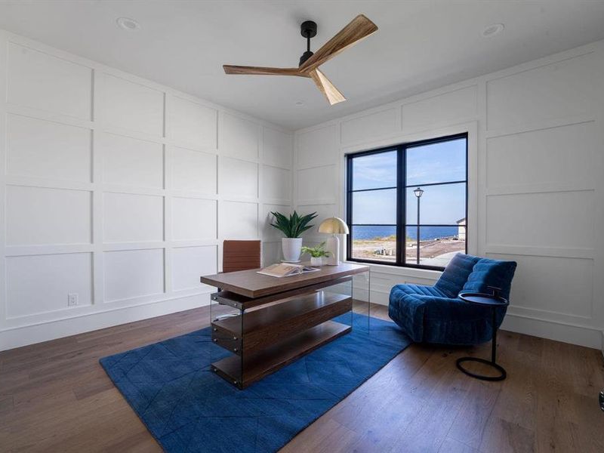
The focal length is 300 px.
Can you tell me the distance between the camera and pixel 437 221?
4.01 metres

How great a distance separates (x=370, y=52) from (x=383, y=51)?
13 cm

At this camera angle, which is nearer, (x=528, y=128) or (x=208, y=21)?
(x=208, y=21)

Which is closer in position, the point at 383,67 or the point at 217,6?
the point at 217,6

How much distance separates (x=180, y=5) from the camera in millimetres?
2384

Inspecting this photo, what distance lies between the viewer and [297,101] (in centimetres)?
424

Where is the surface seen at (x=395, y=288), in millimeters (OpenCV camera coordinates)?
(1054, 706, 3379)

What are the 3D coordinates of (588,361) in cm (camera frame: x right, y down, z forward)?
(250, 118, 263)

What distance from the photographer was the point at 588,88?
9.65ft

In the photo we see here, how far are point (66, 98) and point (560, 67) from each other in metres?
5.07

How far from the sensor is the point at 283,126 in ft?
17.5

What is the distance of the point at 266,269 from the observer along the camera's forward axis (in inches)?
111

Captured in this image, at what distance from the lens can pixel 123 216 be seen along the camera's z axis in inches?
136

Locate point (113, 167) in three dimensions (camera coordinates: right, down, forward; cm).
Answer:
(-216, -67, 336)

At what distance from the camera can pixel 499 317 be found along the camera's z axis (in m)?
2.76

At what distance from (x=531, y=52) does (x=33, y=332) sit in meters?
5.68

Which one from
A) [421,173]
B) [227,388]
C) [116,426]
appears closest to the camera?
[116,426]

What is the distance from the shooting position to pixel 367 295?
4.50 meters

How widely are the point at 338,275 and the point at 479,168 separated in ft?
7.33

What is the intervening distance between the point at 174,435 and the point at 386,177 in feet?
13.1

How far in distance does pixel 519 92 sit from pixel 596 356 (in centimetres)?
272

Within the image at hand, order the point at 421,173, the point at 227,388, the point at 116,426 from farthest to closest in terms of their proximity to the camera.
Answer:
1. the point at 421,173
2. the point at 227,388
3. the point at 116,426
